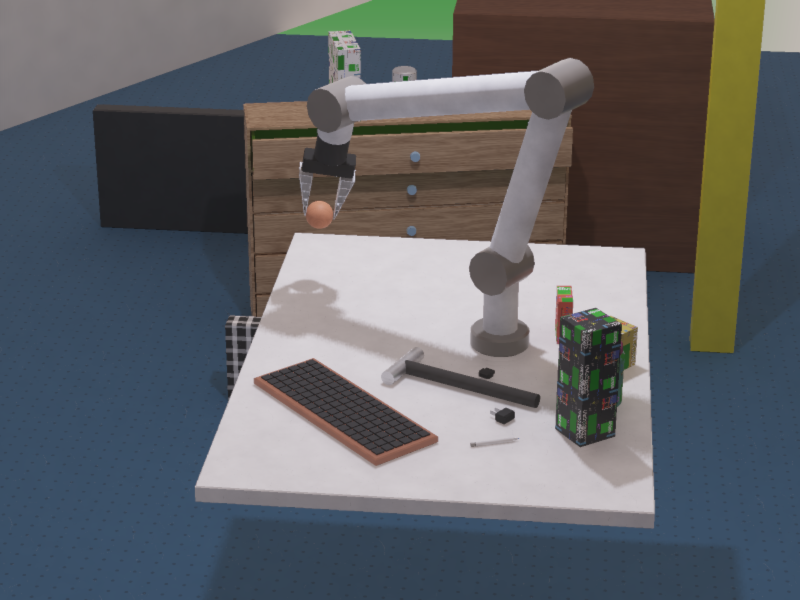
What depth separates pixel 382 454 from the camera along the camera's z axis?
3018mm

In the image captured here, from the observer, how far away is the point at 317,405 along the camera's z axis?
316.4cm

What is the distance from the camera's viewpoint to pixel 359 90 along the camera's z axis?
3332 millimetres

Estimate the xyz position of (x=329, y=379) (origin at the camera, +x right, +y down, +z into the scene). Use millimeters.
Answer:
(-123, 139, 3247)

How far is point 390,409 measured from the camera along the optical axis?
3150 mm

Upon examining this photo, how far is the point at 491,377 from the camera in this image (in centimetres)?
329.1

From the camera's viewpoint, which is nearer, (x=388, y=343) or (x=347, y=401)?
(x=347, y=401)

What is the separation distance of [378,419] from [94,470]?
1597 mm

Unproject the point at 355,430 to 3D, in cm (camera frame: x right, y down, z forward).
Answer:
(-7.4, 21.7, 308.6)

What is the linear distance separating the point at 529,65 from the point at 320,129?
2.086 meters

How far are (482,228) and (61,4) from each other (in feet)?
7.691

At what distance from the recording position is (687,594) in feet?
13.327

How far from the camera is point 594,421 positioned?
3.063 meters

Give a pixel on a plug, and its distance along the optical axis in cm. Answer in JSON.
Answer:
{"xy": [503, 415], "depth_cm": 313.2}

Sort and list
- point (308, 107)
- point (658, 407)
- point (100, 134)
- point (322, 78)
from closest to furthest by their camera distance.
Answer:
1. point (308, 107)
2. point (658, 407)
3. point (100, 134)
4. point (322, 78)

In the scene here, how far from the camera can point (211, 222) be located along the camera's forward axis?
5.844 m

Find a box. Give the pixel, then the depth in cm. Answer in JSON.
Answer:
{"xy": [588, 376], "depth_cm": 301.7}

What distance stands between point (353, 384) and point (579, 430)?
0.423m

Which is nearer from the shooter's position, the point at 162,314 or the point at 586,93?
the point at 586,93
